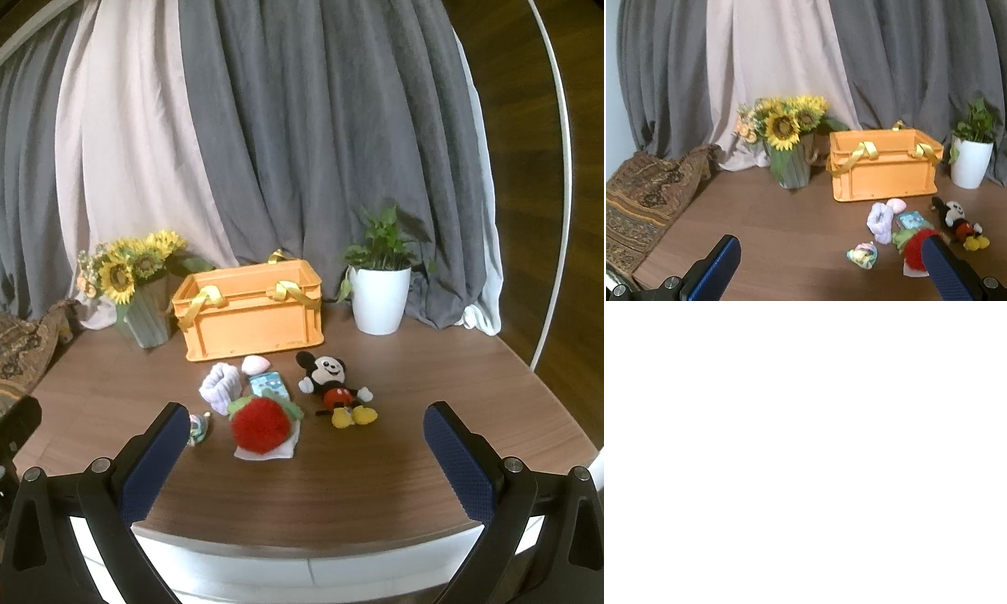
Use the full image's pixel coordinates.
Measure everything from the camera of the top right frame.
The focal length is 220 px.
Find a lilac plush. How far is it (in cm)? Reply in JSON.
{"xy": [879, 222], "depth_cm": 41.6}
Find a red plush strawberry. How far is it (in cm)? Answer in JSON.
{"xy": [913, 248], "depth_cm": 34.1}
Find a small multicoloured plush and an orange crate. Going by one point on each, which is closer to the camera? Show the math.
Small multicoloured plush: at (863, 254), depth ≈ 36.2 cm
Orange crate: at (883, 165), depth ≈ 53.0 cm
Compare the depths: 36.2 < 53.0
Closer: small multicoloured plush
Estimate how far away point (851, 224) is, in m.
0.49
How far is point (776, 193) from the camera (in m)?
0.63
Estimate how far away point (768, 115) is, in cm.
50.8
